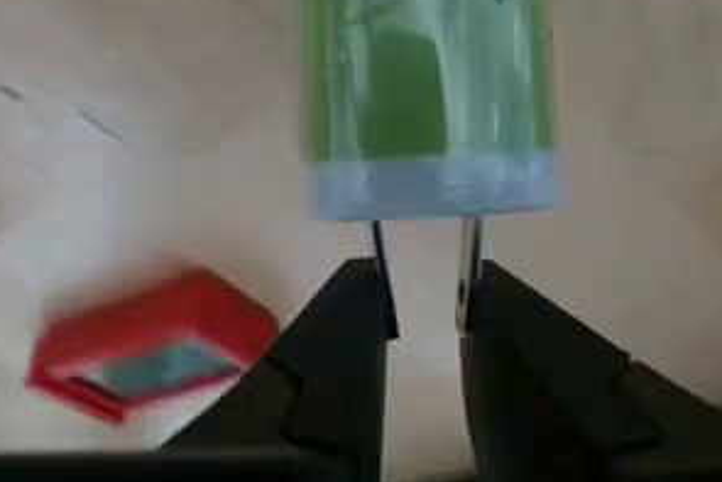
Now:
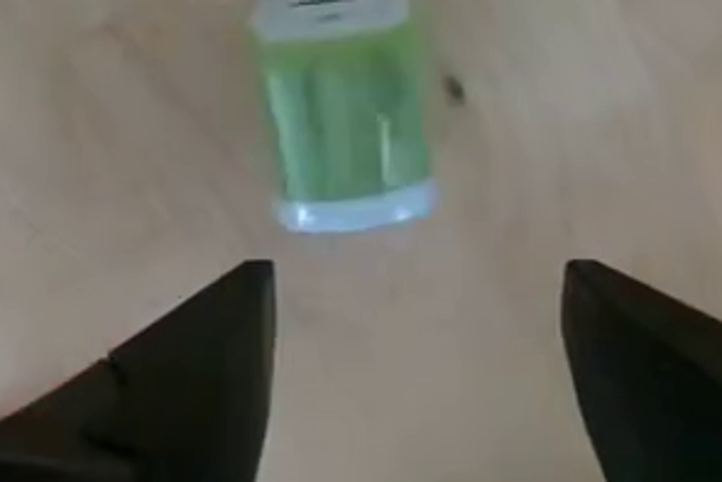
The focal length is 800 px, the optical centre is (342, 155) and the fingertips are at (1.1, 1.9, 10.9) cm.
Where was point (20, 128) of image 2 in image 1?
[62, 31]
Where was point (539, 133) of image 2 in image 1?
out of view
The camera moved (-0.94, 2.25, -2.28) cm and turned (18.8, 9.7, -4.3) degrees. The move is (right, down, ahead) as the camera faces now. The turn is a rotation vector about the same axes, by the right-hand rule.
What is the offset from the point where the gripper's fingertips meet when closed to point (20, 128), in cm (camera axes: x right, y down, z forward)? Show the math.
Match in image 1: (62, 31)
Lens distortion: small
With the camera's turn undone = (62, 31) rotated by (-18.8, -9.7, 4.3) degrees = (-101, 269)
Disparity in y = 269 - 128 = 141 px
Pixels from centre = 269 - 155 = 114 px
Depth = (focal length * move down - pixels from centre * move ahead) / disparity = (800 * 2.25 - 114 * (-2.28)) / 141 = (1800 - (-259.92)) / 141 = 2059.92 / 141 = 14.6 cm
Right of the camera = (x - centre x) * depth / focal length = (20 - 342) * 14.6 / 800 = -5.9 cm
Down from the camera = (y - centre y) * depth / focal length = (128 - 155) * 14.6 / 800 = -0.5 cm
Offset = (right, down, depth) - fingertips = (-5.9, -0.5, 14.6) - (1.1, 1.9, 10.9) = (-7.0, -2.4, 3.7) cm
Between the fingers? no
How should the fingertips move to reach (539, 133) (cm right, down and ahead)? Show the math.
Match in image 1: out of view, so can't triangulate
Depth by eye ≈ 15.9 cm
Right of the camera = (x - centre x) * depth / focal length = (539 - 342) * 15.9 / 800 = 3.9 cm
Down from the camera = (y - centre y) * depth / focal length = (133 - 155) * 15.9 / 800 = -0.4 cm
Offset = (right, down, depth) - fingertips = (3.9, -0.4, 15.9) - (1.1, 1.9, 10.9) = (2.8, -2.3, 5.0) cm
Between the fingers? no
